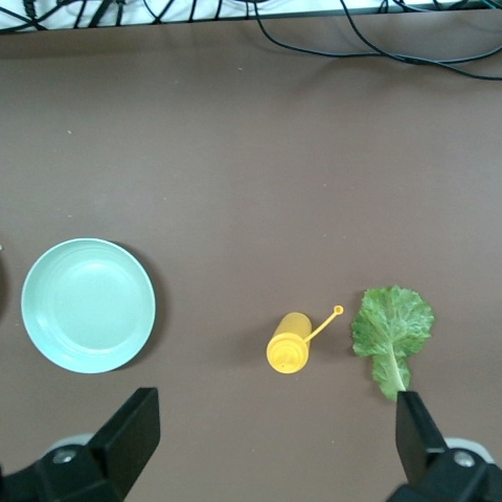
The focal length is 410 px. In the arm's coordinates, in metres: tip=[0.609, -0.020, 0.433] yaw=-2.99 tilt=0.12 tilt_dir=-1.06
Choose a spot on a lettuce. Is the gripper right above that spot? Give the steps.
Lettuce: pixel (391, 326)
Where the gripper would land: (310, 291)
Error right in the picture ≈ 0.116 m
Error up in the picture ≈ -0.049 m
Picture right, in the arm's axes = (cos(yaw), sin(yaw)) = (cos(-2.99), sin(-2.99)) = (-0.989, -0.151)
Picture up, in the arm's axes = (-sin(yaw), cos(yaw)) = (0.151, -0.989)
Move = error right × picture right + error up × picture up = 0.116 × (-0.989, -0.151) + (-0.049) × (0.151, -0.989) = (-0.122, 0.031) m
Goal = tip + move = (0.609, -0.020) + (-0.122, 0.031) = (0.487, 0.011) m
Distance to move = √((-0.122)² + 0.031²) = 0.126 m
Lined up (within 0.02 m)? 0.126 ≥ 0.02, so no
